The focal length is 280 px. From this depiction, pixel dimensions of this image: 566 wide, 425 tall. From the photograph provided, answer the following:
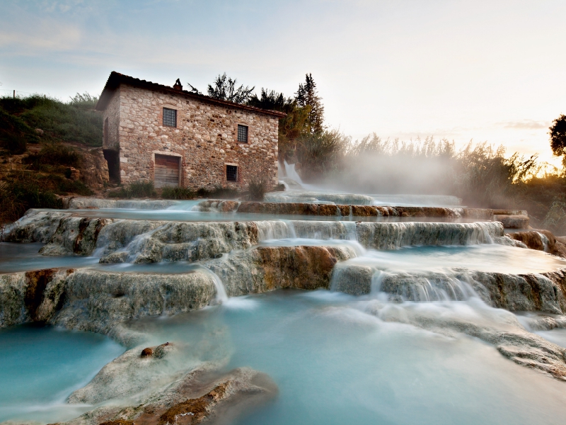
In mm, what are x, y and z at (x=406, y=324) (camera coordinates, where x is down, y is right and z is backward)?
(1198, 1319, -3008)

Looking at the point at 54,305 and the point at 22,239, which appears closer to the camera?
the point at 54,305

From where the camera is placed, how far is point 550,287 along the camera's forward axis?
3406 millimetres

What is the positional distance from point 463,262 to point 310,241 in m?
2.45

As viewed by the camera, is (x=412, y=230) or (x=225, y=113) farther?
(x=225, y=113)

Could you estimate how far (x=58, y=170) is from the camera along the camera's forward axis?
917 centimetres

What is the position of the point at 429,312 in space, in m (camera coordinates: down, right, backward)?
(1.12, 1.66, -3.18)

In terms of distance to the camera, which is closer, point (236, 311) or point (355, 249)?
point (236, 311)

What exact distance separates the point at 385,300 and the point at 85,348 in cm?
317

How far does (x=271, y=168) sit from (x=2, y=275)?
12153mm

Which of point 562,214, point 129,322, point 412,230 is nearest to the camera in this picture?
point 129,322

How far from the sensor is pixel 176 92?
11367 mm

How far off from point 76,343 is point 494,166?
13228 millimetres

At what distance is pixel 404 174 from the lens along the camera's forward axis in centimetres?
1309

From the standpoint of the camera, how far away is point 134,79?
10258 mm

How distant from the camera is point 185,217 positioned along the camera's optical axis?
6.25m

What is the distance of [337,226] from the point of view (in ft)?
17.2

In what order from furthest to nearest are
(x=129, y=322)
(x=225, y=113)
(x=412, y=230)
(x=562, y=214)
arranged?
(x=225, y=113) > (x=562, y=214) > (x=412, y=230) > (x=129, y=322)

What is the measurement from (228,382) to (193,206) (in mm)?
6568

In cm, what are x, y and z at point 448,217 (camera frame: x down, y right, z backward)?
(12, 421, -714)

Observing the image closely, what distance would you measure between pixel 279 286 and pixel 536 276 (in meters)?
3.25

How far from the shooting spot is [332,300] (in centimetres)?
366

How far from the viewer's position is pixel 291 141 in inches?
693
